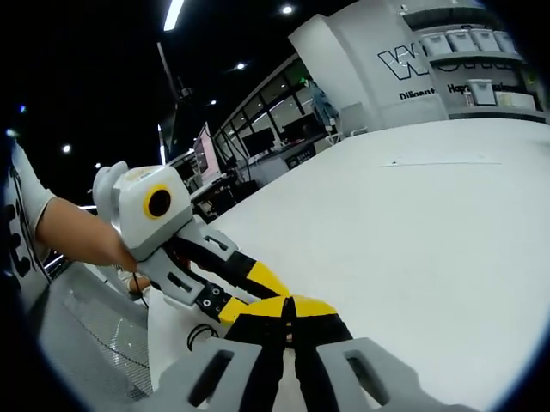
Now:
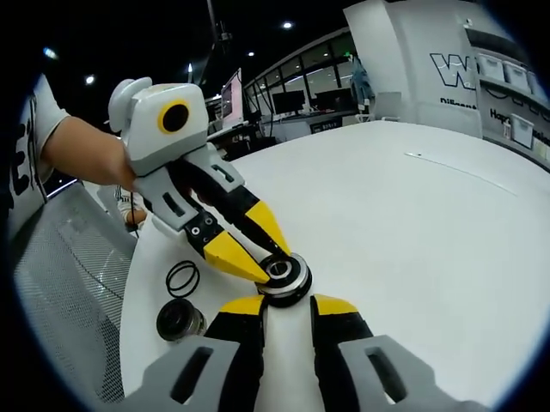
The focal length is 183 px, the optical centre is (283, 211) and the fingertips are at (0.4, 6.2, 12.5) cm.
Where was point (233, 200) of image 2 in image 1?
[232, 267]
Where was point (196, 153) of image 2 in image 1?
[186, 228]
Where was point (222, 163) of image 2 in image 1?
[212, 232]
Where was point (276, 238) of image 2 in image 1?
[279, 291]
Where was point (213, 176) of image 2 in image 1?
[208, 247]
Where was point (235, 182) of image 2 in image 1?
[230, 249]
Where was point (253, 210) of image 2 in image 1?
[252, 272]
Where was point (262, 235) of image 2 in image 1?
[266, 291]
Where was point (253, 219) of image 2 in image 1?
[254, 280]
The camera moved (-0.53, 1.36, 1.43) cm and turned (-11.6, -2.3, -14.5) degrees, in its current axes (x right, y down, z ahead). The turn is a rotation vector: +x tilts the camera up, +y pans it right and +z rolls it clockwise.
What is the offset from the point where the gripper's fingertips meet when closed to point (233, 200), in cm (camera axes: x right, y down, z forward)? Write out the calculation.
Same point in image 1: (232, 267)
Lens distortion: too large to triangulate
Depth ≈ 14.0 cm
Right of the camera = (x − centre x) × depth / focal length = (233 − 283) × 14.0 / 183 = -3.8 cm
Down from the camera = (y − centre y) × depth / focal length = (200 − 211) × 14.0 / 183 = -0.8 cm
From the fingertips = (right, down, depth) − fingertips = (-3.8, -0.8, 14.0) − (0.4, 6.2, 12.5) = (-4.2, -7.0, 1.5) cm
Would closing now pinch that exact spot? no
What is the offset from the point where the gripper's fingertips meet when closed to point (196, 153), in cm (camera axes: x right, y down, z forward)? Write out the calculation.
Same point in image 1: (186, 228)
Lens distortion: too large to triangulate
Depth ≈ 13.9 cm
Right of the camera ≈ -7.5 cm
Down from the camera ≈ -5.0 cm
From the fingertips = (right, down, depth) − fingertips = (-7.5, -5.0, 13.9) − (0.4, 6.2, 12.5) = (-7.9, -11.2, 1.4) cm
Would closing now pinch that exact spot? no
